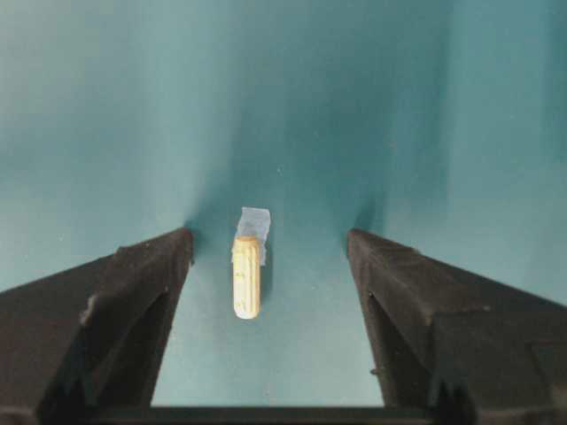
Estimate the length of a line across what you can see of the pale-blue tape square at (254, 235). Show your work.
Physical size ≈ 1.0 cm
Endpoints: (236, 233), (267, 238)
Size in pixels = √((267 − 236)² + (238 − 233)²) = 31 px
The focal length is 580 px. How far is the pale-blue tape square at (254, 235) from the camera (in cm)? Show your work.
Depth = focal length × physical size / size in pixels = 580 × 1.0 / 31 = 18.7 cm
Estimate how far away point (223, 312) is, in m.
0.19
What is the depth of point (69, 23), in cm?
16.9
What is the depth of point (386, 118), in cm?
17.2
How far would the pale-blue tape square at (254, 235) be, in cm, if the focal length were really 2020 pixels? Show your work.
Depth = focal length × physical size / size in pixels = 2020 × 1.0 / 31 = 65.2 cm
